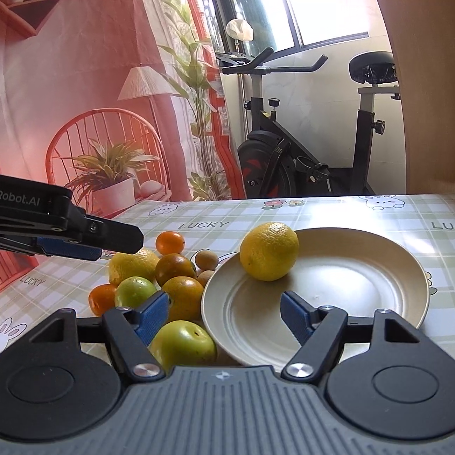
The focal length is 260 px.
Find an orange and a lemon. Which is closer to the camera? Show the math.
Orange: at (170, 242), depth ≈ 35.0 cm
Lemon: at (270, 247), depth ≈ 23.5 cm
Depths: 23.5 < 35.0
Closer to the camera: lemon
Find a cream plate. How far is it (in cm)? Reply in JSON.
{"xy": [359, 272], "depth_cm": 22.6}
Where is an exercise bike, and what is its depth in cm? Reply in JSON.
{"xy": [277, 166], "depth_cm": 117.9}
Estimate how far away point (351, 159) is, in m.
1.155
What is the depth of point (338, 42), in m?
0.892
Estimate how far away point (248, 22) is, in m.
1.349
